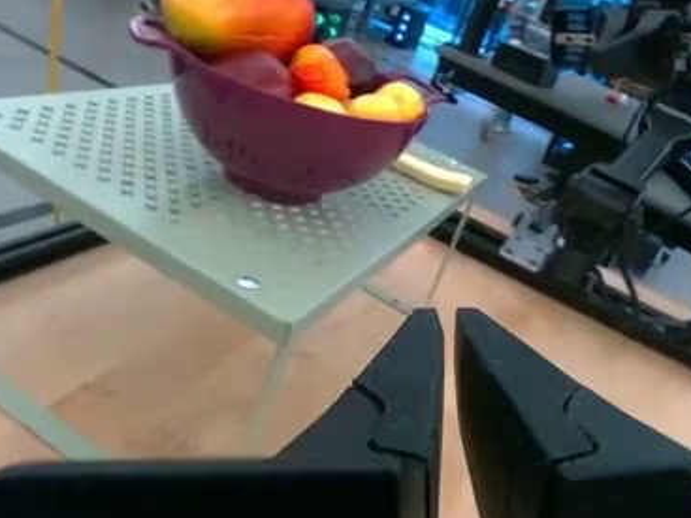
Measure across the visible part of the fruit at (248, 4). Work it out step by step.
Physical size ~ 8.5 cm
Edge pixels: (162, 4), (313, 4)
Apparent size = 313 - 162 = 151 px
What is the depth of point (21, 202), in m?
2.08
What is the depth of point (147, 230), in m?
0.28
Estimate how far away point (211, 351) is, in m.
0.44
